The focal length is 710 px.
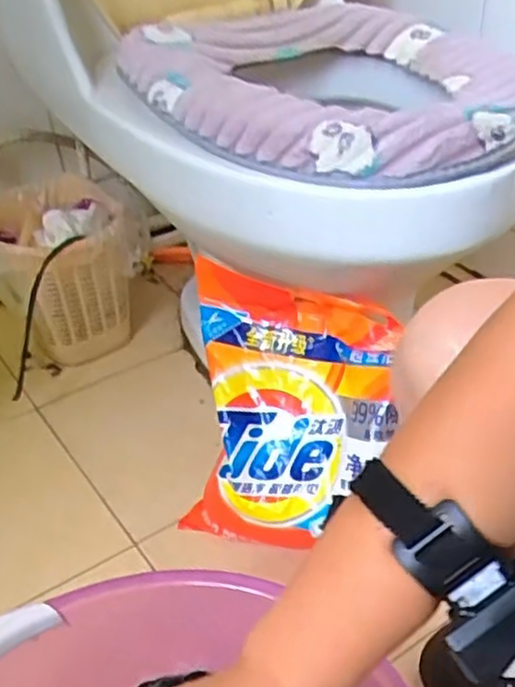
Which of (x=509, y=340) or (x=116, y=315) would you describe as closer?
(x=509, y=340)

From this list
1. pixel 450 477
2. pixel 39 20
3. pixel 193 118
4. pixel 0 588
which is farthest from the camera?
pixel 39 20

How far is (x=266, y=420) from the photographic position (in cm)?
77.9

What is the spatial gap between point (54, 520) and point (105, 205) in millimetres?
471

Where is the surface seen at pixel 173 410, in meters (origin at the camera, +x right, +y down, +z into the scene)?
(-0.119, 0.102, 1.037)

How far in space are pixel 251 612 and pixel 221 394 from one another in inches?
10.85

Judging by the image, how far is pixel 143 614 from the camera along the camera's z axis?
0.578m

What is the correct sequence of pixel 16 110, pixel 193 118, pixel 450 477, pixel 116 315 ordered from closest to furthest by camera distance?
pixel 450 477
pixel 193 118
pixel 116 315
pixel 16 110

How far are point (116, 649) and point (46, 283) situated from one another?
58.8 centimetres

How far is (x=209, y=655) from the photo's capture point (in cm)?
59.1

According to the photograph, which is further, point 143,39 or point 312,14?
point 312,14

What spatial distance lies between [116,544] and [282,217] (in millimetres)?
442

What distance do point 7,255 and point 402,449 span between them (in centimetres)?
80.2

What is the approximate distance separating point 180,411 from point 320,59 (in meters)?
0.488

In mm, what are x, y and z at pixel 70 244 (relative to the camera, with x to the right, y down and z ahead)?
(-247, -124, 1017)

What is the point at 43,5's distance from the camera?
34.80 inches

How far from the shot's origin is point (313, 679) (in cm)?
29.5

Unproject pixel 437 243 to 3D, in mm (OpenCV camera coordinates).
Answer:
(159, -85, 631)

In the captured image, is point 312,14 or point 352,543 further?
point 312,14

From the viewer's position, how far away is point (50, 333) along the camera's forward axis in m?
1.098

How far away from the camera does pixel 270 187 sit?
645 millimetres

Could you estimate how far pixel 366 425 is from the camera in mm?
709

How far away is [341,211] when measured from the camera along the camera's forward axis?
0.627 metres
